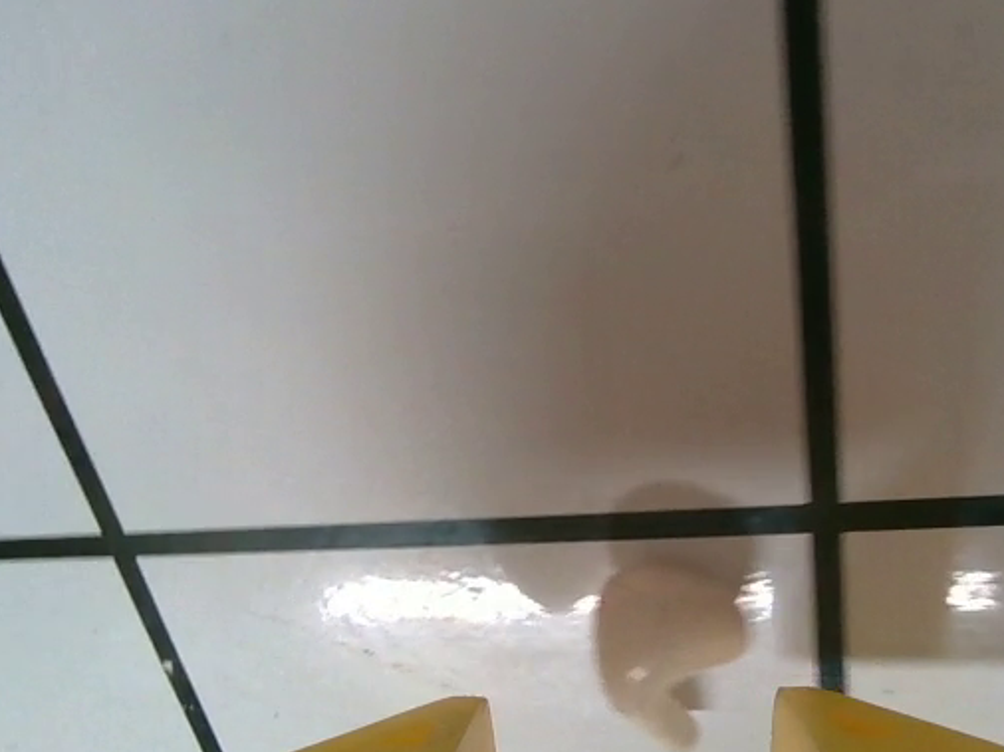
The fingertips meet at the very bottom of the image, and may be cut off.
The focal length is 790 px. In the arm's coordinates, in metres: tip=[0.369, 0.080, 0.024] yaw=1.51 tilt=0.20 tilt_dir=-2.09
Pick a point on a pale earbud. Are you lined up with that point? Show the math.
Pale earbud: pixel (661, 637)
Spot straight below the gripper: (647, 663)
Offset right in the picture ≈ 0.002 m
Offset up in the picture ≈ 0.004 m
Picture right, in the arm's axes = (cos(yaw), sin(yaw)) = (cos(1.51), sin(1.51)) = (0.061, 0.998)
Picture up, in the arm's axes = (-sin(yaw), cos(yaw)) = (-0.998, 0.061)
Move = offset right × picture right + offset up × picture up = 0.002 × (0.061, 0.998) + 0.004 × (-0.998, 0.061) = (-0.004, 0.002) m
Goal = tip + move = (0.369, 0.080) + (-0.004, 0.002) = (0.365, 0.082) m
Length of the move = √((-0.004)² + 0.002²) = 0.004 m
Lined up (within 0.02 m)? 0.004 < 0.02, so yes
